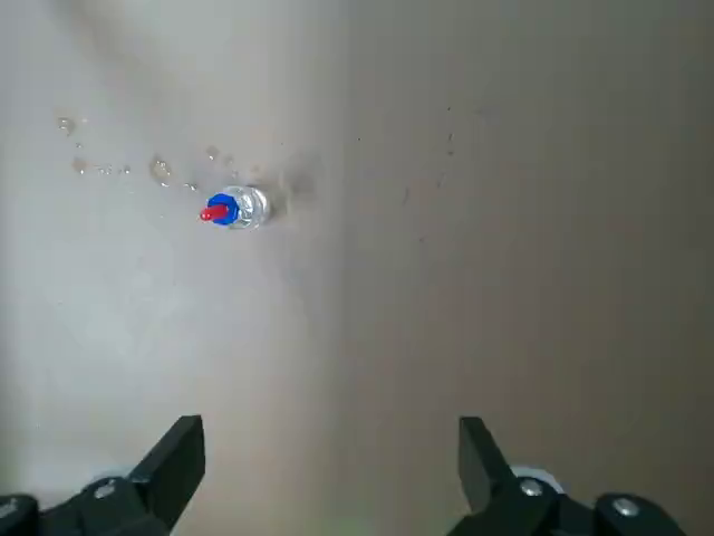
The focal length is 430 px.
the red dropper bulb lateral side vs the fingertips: left
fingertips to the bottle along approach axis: 364 mm
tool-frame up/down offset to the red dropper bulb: up 81 mm
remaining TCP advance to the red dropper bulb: 332 mm
